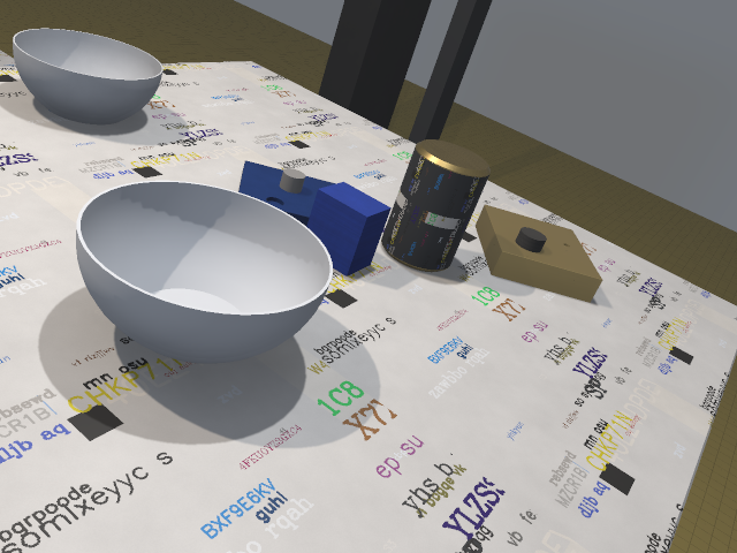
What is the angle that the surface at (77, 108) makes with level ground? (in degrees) 54°
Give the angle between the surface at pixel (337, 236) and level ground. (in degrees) 90°
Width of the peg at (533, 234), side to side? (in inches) 1.1 inches
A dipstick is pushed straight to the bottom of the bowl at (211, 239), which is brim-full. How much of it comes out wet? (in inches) 2.7 inches
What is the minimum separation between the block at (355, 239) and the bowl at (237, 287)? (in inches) 3.7 inches
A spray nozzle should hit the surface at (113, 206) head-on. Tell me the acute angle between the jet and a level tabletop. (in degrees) 8°
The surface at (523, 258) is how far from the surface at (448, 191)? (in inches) 5.0 inches
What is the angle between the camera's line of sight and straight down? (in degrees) 62°
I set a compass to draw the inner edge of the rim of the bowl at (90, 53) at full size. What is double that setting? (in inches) 5.9 inches
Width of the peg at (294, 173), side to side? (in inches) 0.9 inches
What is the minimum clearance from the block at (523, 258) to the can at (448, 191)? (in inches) 1.8 inches
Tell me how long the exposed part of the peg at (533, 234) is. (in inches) 0.6 inches
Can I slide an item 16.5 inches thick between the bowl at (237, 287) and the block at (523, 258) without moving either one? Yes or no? No
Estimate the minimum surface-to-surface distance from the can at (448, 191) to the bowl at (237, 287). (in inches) 6.6 inches
